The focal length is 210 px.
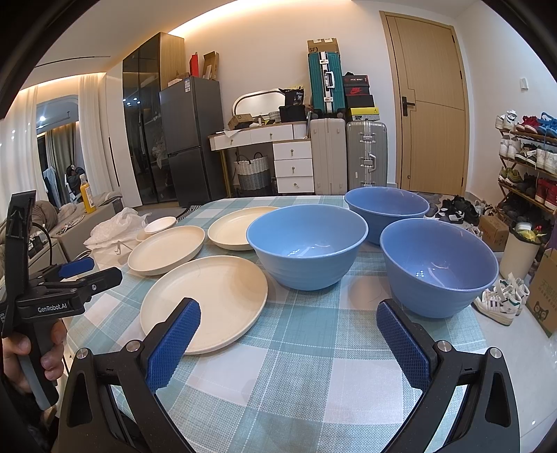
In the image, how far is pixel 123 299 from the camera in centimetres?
33.5

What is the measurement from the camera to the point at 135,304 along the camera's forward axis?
32.6cm

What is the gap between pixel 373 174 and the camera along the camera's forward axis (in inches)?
75.96

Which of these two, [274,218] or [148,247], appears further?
[148,247]

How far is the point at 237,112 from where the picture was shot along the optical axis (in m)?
2.35

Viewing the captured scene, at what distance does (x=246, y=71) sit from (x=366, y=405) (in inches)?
121.39

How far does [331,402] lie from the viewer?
17.4cm

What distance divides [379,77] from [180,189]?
9.616 feet

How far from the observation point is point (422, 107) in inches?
73.06

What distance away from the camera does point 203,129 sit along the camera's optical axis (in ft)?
7.04

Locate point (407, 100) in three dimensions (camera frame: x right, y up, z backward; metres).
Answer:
(1.450, 1.708, -1.870)

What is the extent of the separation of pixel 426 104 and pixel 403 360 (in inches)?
117.02

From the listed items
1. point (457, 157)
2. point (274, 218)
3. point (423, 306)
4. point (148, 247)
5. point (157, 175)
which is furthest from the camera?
point (157, 175)

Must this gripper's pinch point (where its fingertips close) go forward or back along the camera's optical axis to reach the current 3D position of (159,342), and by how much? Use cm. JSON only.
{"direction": "back", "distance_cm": 6.3}

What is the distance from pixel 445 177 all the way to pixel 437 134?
1.923 ft

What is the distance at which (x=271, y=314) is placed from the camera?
29.7cm

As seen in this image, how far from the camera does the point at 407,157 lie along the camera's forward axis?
2.25 meters

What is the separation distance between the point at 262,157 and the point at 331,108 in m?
0.95

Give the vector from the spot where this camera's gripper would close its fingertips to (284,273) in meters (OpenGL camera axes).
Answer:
(-0.007, -0.007, -0.164)

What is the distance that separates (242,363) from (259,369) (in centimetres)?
2.3

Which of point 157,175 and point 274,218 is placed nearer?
point 274,218

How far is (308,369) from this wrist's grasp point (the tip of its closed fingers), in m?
0.14

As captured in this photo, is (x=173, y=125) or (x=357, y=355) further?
(x=173, y=125)

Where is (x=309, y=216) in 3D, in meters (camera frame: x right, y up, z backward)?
(0.041, 0.049, -0.412)

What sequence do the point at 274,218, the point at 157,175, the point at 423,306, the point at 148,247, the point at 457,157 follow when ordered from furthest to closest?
1. the point at 157,175
2. the point at 457,157
3. the point at 148,247
4. the point at 274,218
5. the point at 423,306

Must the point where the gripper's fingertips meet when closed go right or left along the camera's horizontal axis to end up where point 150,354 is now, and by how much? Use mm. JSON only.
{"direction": "left", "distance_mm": 52}

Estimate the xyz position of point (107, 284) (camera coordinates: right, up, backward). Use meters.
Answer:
(-0.157, -0.037, -0.133)
